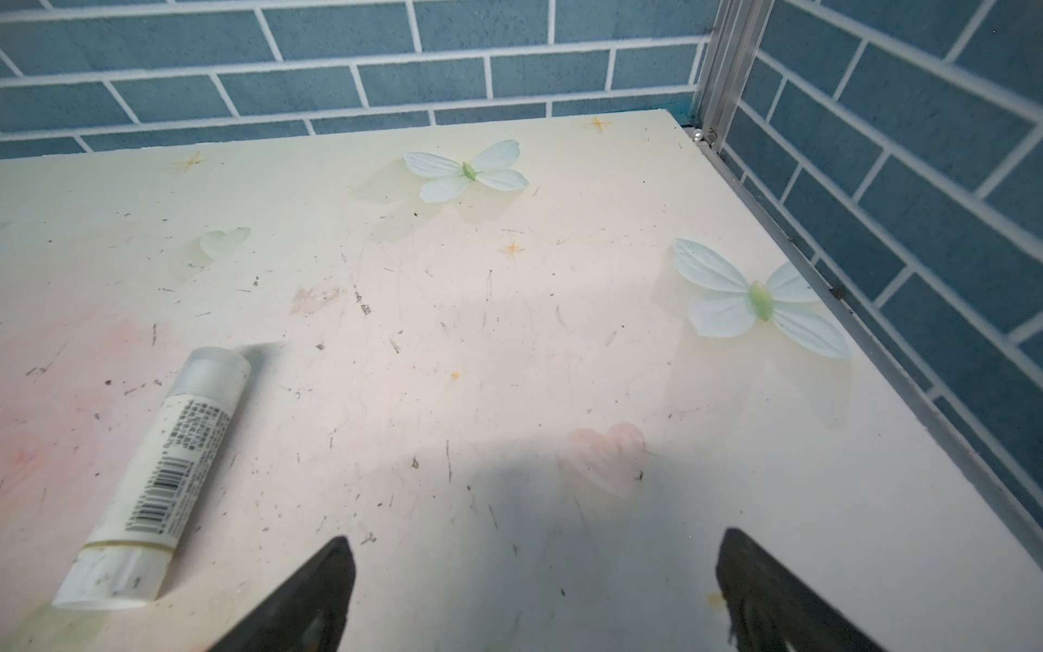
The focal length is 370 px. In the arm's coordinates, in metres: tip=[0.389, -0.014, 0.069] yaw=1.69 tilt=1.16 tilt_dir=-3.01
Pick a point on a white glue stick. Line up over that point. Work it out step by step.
White glue stick: at (117, 571)
Where the gripper would land: (530, 590)
Error right in the picture ≈ -0.146 m
Error up in the picture ≈ 0.004 m
Picture right, in the arm's axes = (cos(yaw), sin(yaw)) = (cos(1.69), sin(1.69)) = (-0.119, 0.993)
Picture up, in the arm's axes = (-sin(yaw), cos(yaw)) = (-0.993, -0.119)
Move = error right × picture right + error up × picture up = -0.146 × (-0.119, 0.993) + 0.004 × (-0.993, -0.119) = (0.013, -0.145) m
Goal = tip + move = (0.389, -0.014) + (0.013, -0.145) = (0.402, -0.159) m
Distance to move = √(0.013² + (-0.145)²) = 0.146 m
Already lined up (within 0.02 m)? 0.146 ≥ 0.02, so no
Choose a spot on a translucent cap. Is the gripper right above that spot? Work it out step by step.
Translucent cap: at (215, 372)
Where the gripper would land: (530, 590)
Error right in the picture ≈ -0.150 m
Error up in the picture ≈ 0.080 m
Picture right, in the arm's axes = (cos(yaw), sin(yaw)) = (cos(1.69), sin(1.69)) = (-0.119, 0.993)
Picture up, in the arm's axes = (-sin(yaw), cos(yaw)) = (-0.993, -0.119)
Move = error right × picture right + error up × picture up = -0.150 × (-0.119, 0.993) + 0.080 × (-0.993, -0.119) = (-0.062, -0.158) m
Goal = tip + move = (0.389, -0.014) + (-0.062, -0.158) = (0.327, -0.172) m
Distance to move = √((-0.062)² + (-0.158)²) = 0.170 m
Lined up (within 0.02 m)? 0.170 ≥ 0.02, so no
